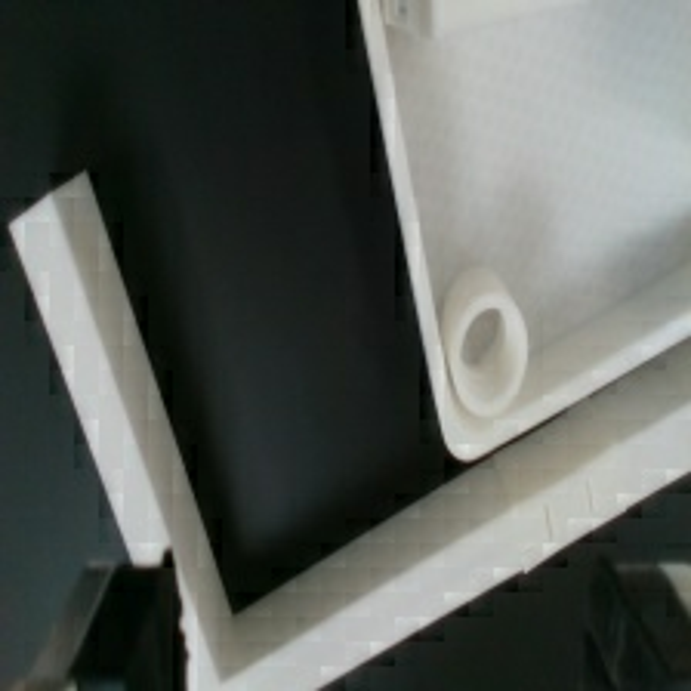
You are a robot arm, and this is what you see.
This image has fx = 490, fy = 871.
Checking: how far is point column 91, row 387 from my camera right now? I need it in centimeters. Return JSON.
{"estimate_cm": 21.3}
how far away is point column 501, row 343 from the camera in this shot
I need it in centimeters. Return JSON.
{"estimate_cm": 22.6}
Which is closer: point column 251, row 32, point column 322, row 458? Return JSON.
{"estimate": "point column 251, row 32"}
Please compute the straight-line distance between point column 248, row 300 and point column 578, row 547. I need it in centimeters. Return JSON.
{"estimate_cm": 19.3}
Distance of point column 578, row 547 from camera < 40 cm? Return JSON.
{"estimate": true}
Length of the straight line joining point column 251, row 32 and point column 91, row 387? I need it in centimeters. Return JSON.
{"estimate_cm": 11.2}
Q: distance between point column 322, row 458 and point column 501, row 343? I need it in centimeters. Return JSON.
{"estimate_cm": 9.6}
